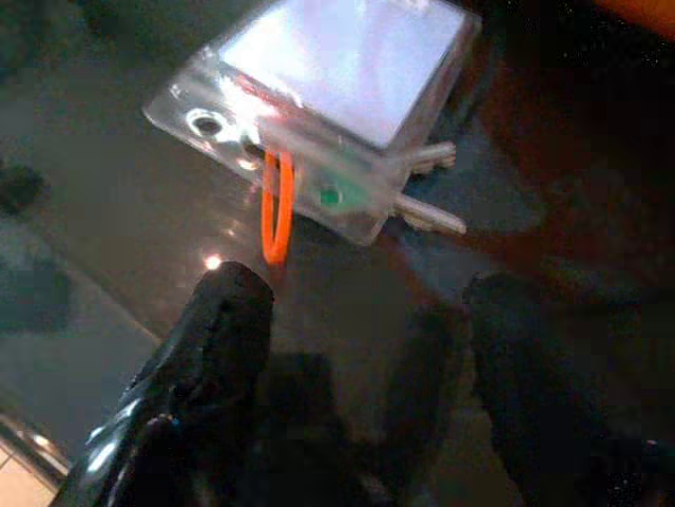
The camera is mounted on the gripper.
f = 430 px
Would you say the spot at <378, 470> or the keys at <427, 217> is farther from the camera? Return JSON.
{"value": "keys at <427, 217>"}
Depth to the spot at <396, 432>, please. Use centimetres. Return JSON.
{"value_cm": 11.1}
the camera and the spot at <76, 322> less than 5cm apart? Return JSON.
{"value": false}
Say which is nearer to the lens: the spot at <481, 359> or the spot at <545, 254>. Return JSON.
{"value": "spot at <481, 359>"}
